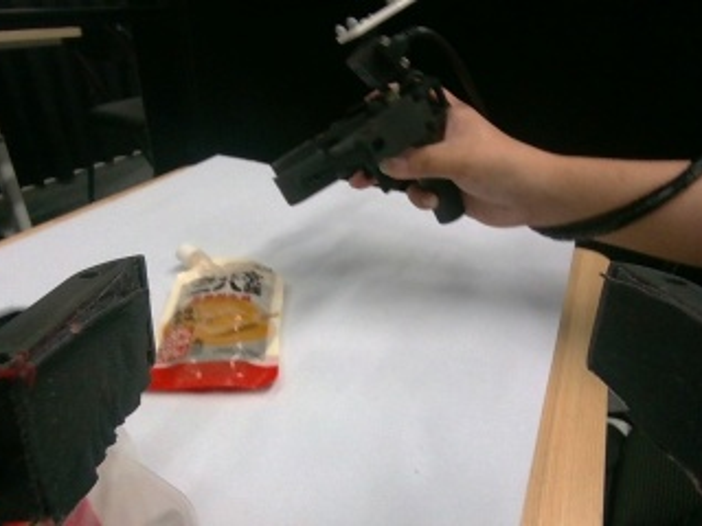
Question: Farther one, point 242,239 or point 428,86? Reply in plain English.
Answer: Point 242,239 sits farther back.

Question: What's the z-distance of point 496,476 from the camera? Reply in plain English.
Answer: I'd estimate 0.260 m.

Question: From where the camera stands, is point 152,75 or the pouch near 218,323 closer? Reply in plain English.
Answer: It's the pouch near 218,323.

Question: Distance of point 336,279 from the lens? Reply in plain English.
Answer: Close to 0.426 m.

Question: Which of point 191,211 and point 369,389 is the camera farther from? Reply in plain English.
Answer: Point 191,211 is deeper.

